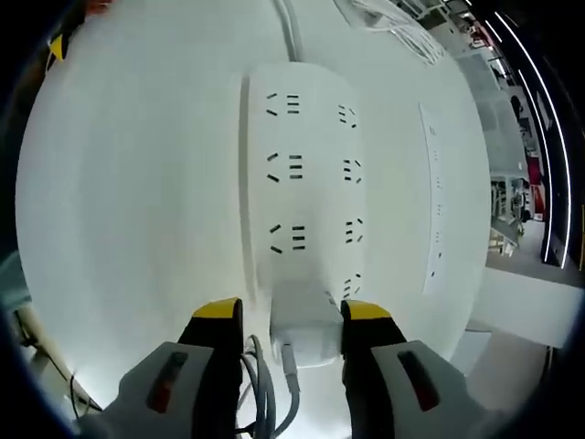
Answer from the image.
Question: What's the 3D distance the flat white panel at pixel (438, 184) to the white desk at pixel (137, 184)?
Answer: around 14.2 inches

Question: Out of the flat white panel at pixel (438, 184) and the white power strip at pixel (305, 155), which is closer in?
Answer: the white power strip

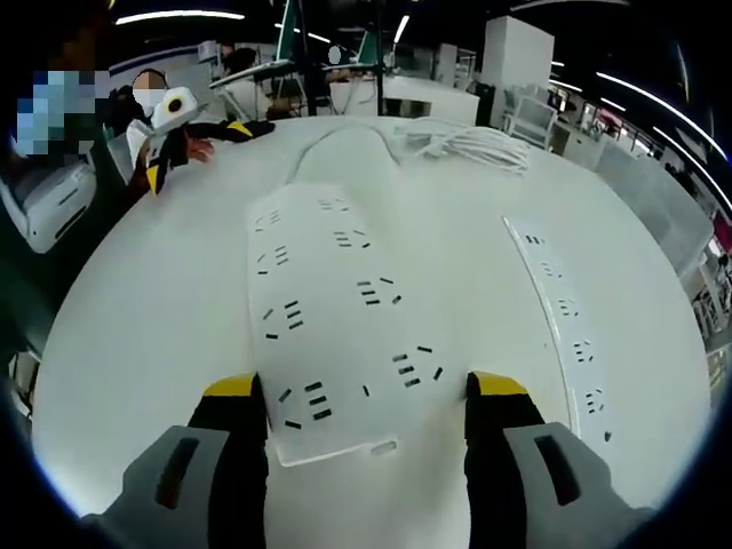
Question: What's the 3D distance the spot at (304, 326) to the wide white power strip at pixel (332, 309)?
Answer: around 0.7 inches

Question: Out of the spot at (487, 110) and the wide white power strip at pixel (332, 309), which is closer in?
Answer: the wide white power strip at pixel (332, 309)

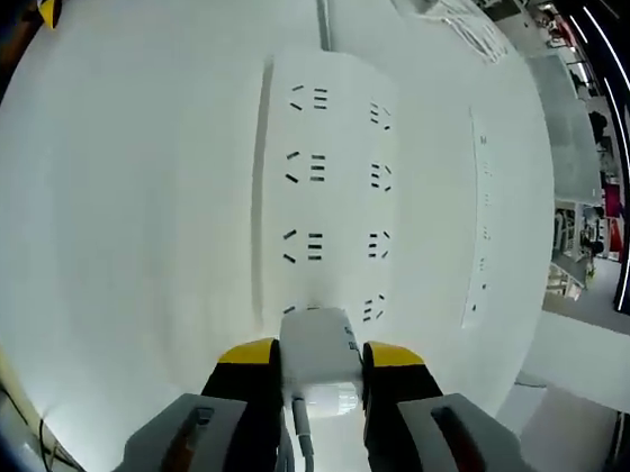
Question: What's the 3D distance the white power strip at pixel (323, 174) to the white charger at pixel (321, 348)?
Answer: around 3.6 inches

Question: Out of the white charger at pixel (321, 348) and the white power strip at pixel (323, 174), which is closer in?
Answer: the white charger

